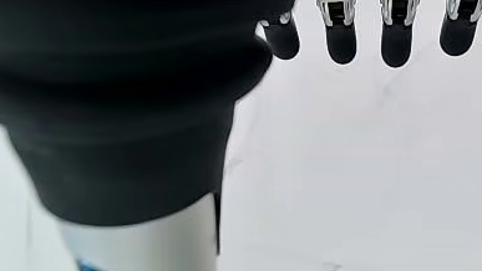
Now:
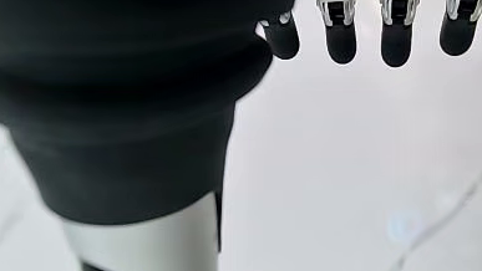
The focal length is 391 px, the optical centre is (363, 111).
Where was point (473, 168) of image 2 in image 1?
out of view
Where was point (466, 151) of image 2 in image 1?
out of view
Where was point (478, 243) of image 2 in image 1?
out of view
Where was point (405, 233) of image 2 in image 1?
out of view
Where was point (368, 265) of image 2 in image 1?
out of view
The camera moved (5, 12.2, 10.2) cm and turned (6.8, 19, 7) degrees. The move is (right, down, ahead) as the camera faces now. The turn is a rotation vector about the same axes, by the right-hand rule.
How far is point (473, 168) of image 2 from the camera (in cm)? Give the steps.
Same point in image 1: out of view, so can't triangulate
Estimated depth: about 60.6 cm
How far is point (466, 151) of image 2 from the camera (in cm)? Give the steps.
Same point in image 1: out of view, so can't triangulate
Estimated depth: about 61.0 cm
